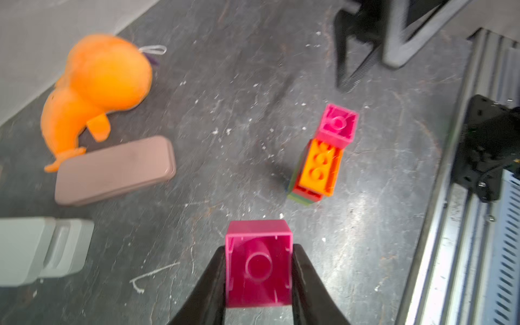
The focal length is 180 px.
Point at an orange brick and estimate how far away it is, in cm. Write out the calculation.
Pixel: (320, 169)
Opposite edges: (305, 162), (337, 172)
Span in pixels = sqrt((337 - 305)**2 + (172 - 162)**2) = 34 px
True span ~ 3.3 cm
Distance from the camera = focal length * true span / span in pixels = 180 * 3.3 / 34 = 17.5 cm
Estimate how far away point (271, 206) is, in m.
0.290
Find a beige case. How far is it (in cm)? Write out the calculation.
Pixel: (98, 175)
Opposite edges: (107, 148), (119, 194)
Span in pixels = sqrt((119 - 107)**2 + (194 - 148)**2) = 48 px
True span ~ 7.0 cm
Distance from the camera = focal length * true span / span in pixels = 180 * 7.0 / 48 = 26.2 cm
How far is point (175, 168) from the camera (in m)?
0.301
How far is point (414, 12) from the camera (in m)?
0.120
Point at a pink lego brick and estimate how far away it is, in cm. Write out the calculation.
Pixel: (336, 130)
Opposite edges: (321, 120), (354, 133)
Span in pixels = sqrt((354 - 321)**2 + (133 - 120)**2) = 35 px
True span ~ 3.3 cm
Distance from the camera = focal length * true span / span in pixels = 180 * 3.3 / 35 = 17.0 cm
